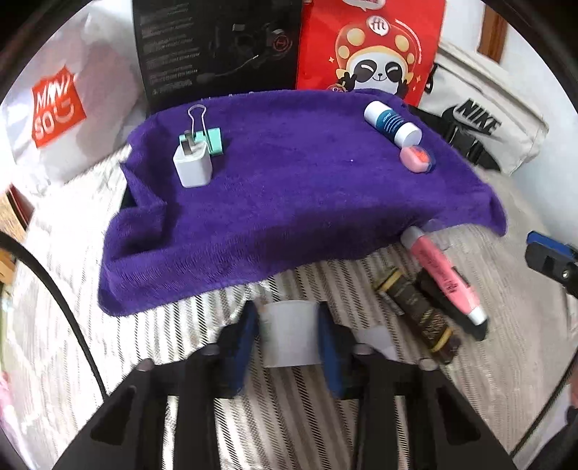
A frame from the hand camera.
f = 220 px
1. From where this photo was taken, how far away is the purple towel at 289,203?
16.4cm.
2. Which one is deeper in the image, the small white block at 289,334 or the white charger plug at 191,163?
The white charger plug.
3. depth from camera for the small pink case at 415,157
18.8cm.
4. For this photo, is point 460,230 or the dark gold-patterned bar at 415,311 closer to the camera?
The dark gold-patterned bar at 415,311.
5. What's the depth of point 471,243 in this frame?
16.2cm.
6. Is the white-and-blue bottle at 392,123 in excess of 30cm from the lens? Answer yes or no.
No.
